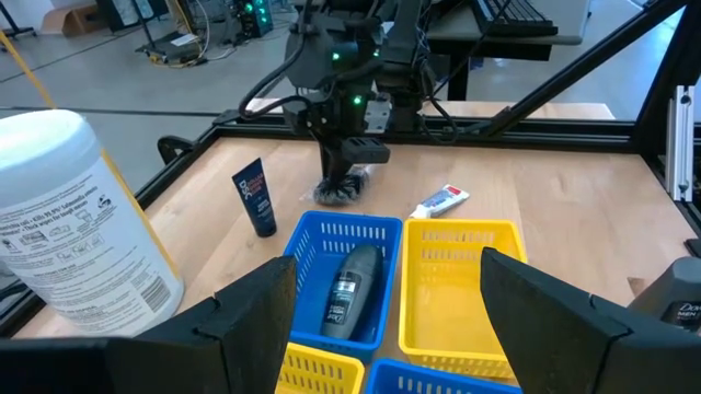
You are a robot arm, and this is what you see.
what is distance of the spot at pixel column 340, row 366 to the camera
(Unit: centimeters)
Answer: 26.9 cm
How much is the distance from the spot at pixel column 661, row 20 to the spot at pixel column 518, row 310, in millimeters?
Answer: 536 mm
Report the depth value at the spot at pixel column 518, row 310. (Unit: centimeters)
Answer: 8.4 cm
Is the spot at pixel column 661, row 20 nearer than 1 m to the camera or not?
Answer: yep
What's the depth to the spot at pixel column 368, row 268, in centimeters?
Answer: 35.2 cm
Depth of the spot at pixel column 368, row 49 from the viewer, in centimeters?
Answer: 41.0 cm
